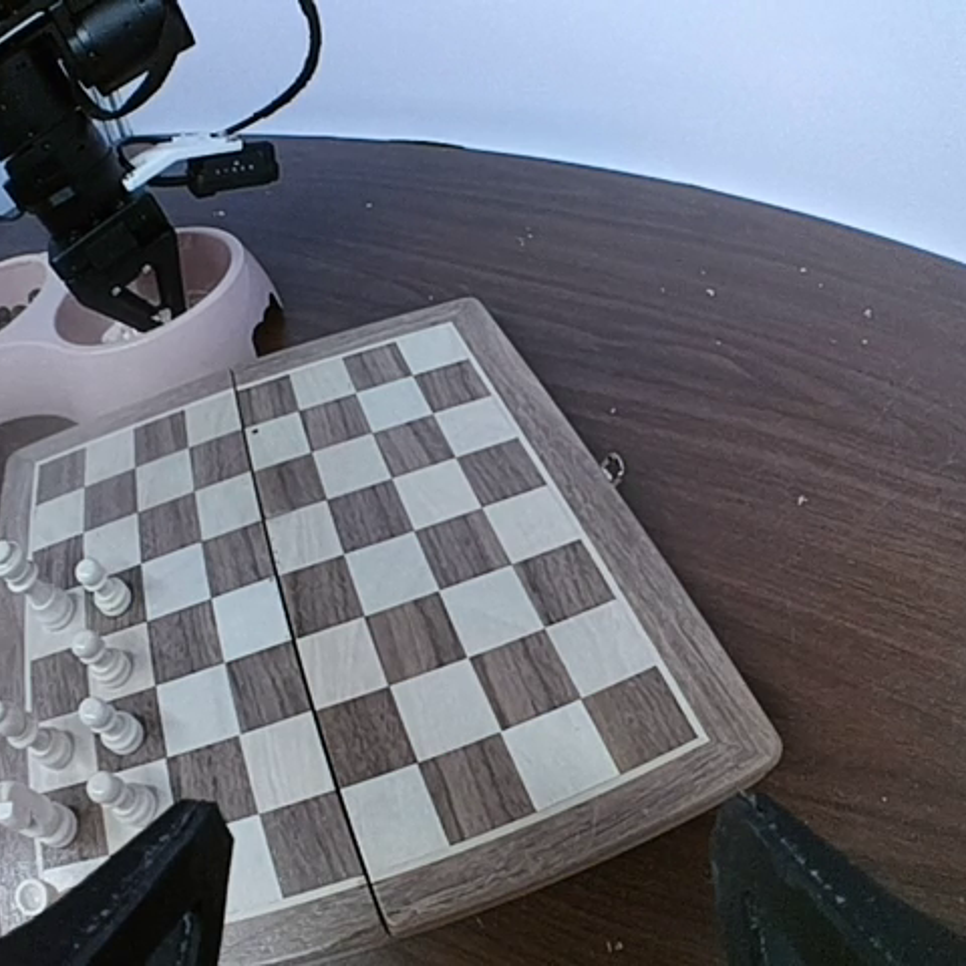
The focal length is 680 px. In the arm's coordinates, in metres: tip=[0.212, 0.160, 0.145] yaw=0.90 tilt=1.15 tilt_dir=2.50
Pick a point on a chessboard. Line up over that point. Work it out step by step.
Chessboard: at (439, 683)
Spot straight below the gripper: (503, 919)
Offset right in the image ≈ -0.019 m
Offset up in the image ≈ 0.081 m
Image right, in the arm's axes = (cos(yaw), sin(yaw)) = (cos(0.90), sin(0.90)) = (0.622, 0.783)
Image up, in the arm's axes = (-sin(yaw), cos(yaw)) = (-0.783, 0.622)
Move = offset right × image right + offset up × image up = -0.019 × (0.622, 0.783) + 0.081 × (-0.783, 0.622) = (-0.075, 0.036) m
Goal = tip + move = (0.212, 0.160) + (-0.075, 0.036) = (0.137, 0.196) m
Distance to move = √((-0.075)² + 0.036²) = 0.083 m
Already lined up (within 0.02 m)? 0.083 ≥ 0.02, so no
